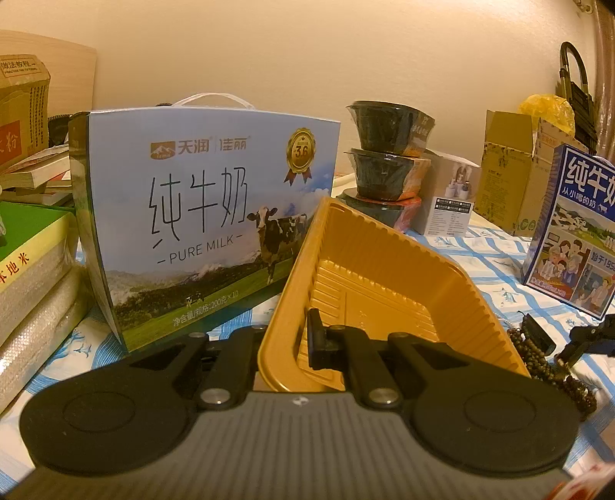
### For this image, determine the depth of the empty yellow tray at <384, 269>.
roughly 332 millimetres

### Along the viewing direction, how far away is point <398, 262>?
roughly 328 millimetres

### Could you estimate how much farther point <347, 28> is from the camera than point <459, 296>?
roughly 612 millimetres

### If I'm looking through this camera, how far away is point <248, 362>?
roughly 80 millimetres

### For point <115, 69> and point <337, 292>, which is farther from the camera?
point <115, 69>

### Along the viewing direction, how far away is point <88, 54>?
roughly 734 millimetres

### Give the 3D distance separating the empty yellow tray at <384, 269> and point <337, 292>.
roughly 85 millimetres

### Taking depth into account, what's the distance between point <459, 296> and point <347, 28>?
roughly 1102 millimetres

